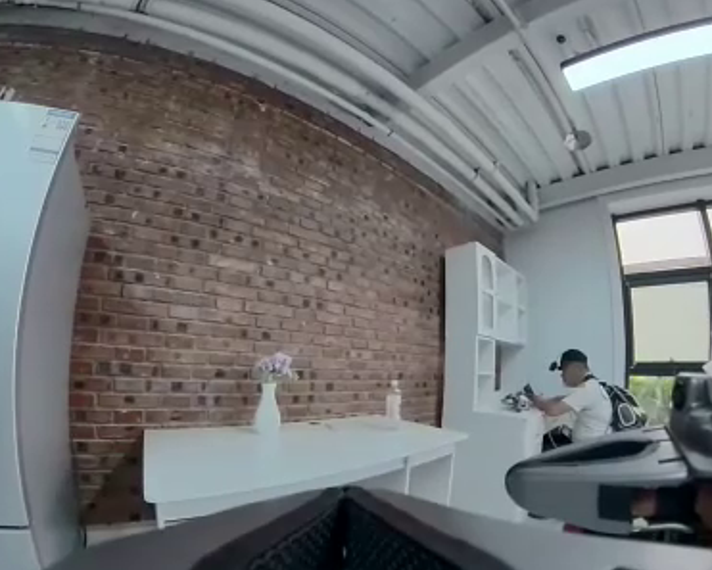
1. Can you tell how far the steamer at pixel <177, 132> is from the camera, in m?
not in view
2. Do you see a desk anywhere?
yes
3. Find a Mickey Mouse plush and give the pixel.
not visible
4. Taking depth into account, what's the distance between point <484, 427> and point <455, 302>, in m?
0.87
